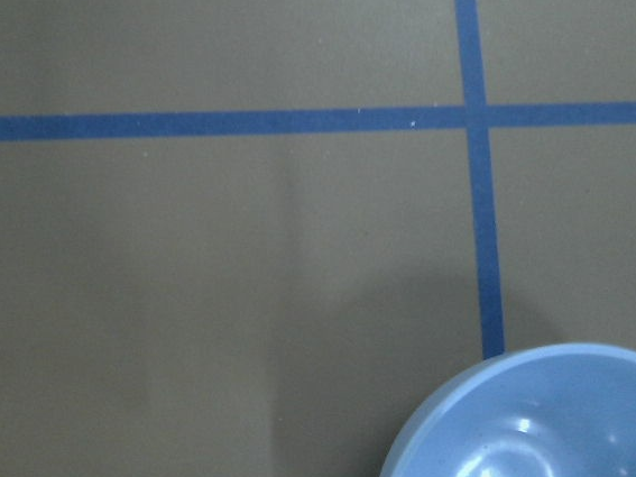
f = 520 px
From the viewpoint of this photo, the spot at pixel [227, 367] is 207 mm away.
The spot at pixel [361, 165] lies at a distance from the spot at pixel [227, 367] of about 99 mm.
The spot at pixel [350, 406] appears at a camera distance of 212 mm.
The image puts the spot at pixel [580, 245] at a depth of 230 mm.
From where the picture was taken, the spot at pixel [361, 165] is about 219 mm away.
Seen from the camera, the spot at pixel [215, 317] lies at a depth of 208 mm.
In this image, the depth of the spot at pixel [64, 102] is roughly 204 mm.
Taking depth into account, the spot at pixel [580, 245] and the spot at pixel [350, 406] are 121 mm apart.
